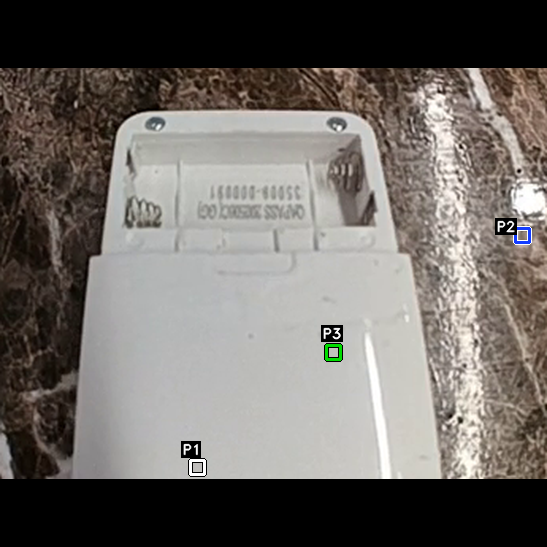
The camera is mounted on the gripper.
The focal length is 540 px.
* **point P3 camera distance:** 7.9 cm
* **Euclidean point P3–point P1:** 2.5 cm
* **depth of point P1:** 7.0 cm
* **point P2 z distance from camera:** 14.7 cm
